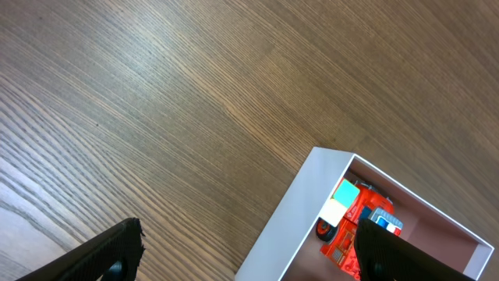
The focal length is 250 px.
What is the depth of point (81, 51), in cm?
27.3
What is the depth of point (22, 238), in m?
0.27
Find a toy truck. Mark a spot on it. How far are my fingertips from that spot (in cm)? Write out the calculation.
Where the fingertips would meet: at (247, 230), depth ≈ 9.5 cm
Toy truck: at (371, 207), depth ≈ 29.0 cm
Ahead = object depth − fingertip depth = 29.0 − 9.5 = 19.5 cm
Right of the fingertips ≈ 14.1 cm
Down from the fingertips ≈ 4.3 cm
Straight-line distance = √(ahead² + right² + down²) = √(19.5² + 14.1² + 4.3²) = 24.4 cm
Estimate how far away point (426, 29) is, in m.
0.34
